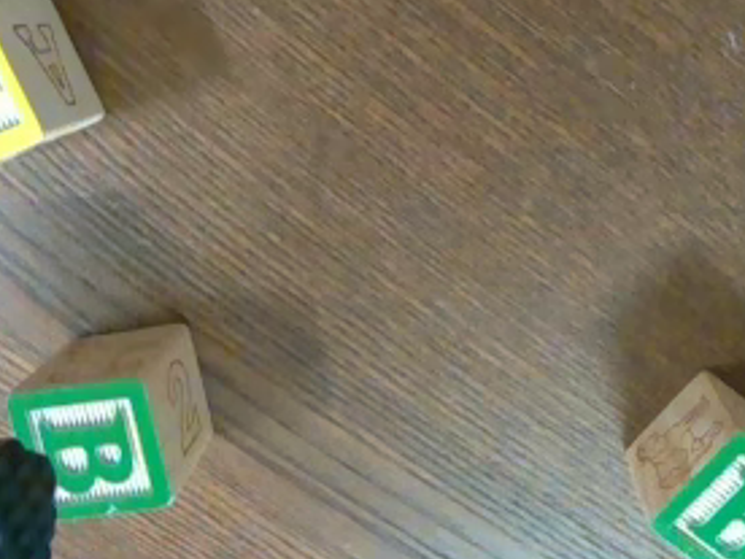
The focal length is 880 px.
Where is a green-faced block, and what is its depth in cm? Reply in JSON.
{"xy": [109, 411], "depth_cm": 18.2}
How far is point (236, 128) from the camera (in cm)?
20.1
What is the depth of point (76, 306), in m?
0.210
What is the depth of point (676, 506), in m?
0.187
